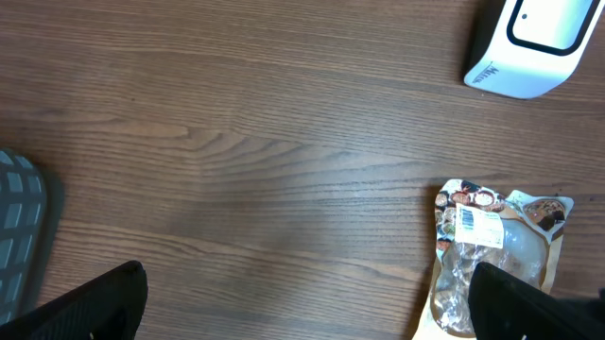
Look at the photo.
Q1. For the next grasp on the packet, shift left or shift right?
A1. Right.

Q2. Depth reading at the packet? A rough figure will do.
A2. About 34cm.

